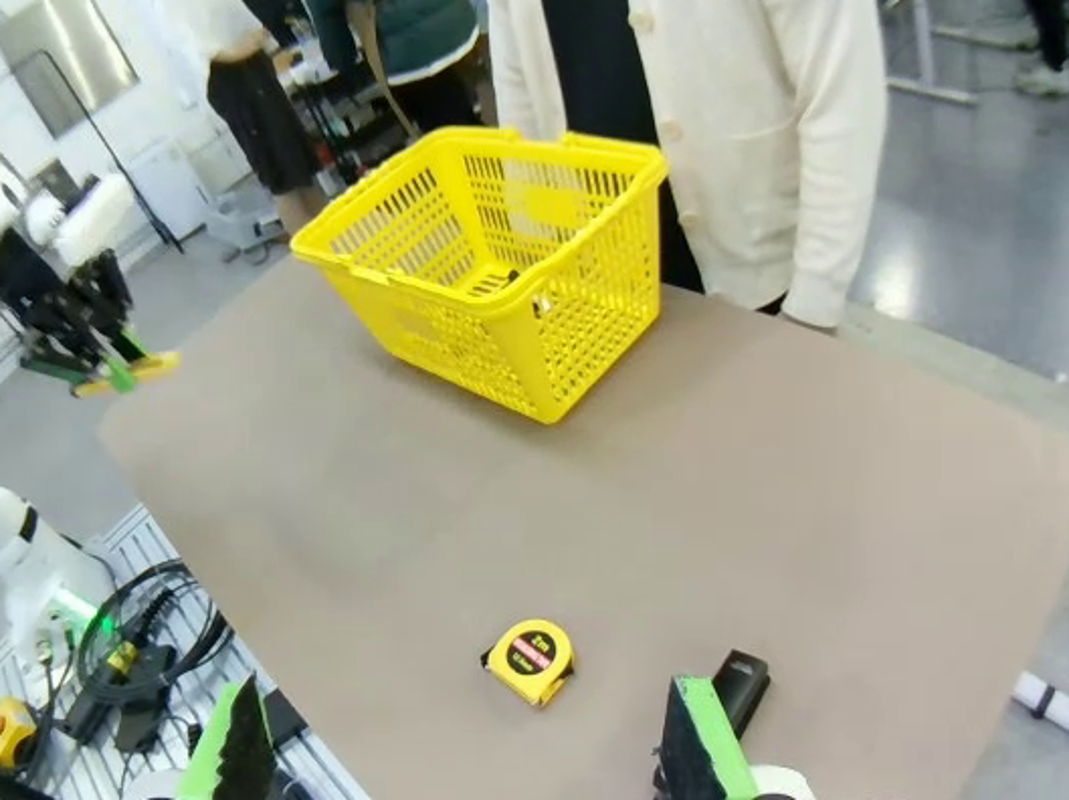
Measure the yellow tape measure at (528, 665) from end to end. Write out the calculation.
True span ≈ 5.8 cm
Opposite edges: (509, 685), (563, 631)
Span in pixels = √((563 − 509)² + (685 − 631)²) = 76 px
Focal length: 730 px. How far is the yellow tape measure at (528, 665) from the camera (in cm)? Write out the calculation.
Depth = focal length × true span ÷ span in pixels = 730 × 5.8 ÷ 76 = 55.7 cm
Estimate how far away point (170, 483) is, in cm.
89.8
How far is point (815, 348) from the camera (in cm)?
65.1
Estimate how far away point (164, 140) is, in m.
3.978
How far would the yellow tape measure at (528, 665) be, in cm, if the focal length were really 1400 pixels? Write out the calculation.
Depth = focal length × true span ÷ span in pixels = 1400 × 5.8 ÷ 76 = 106.8 cm
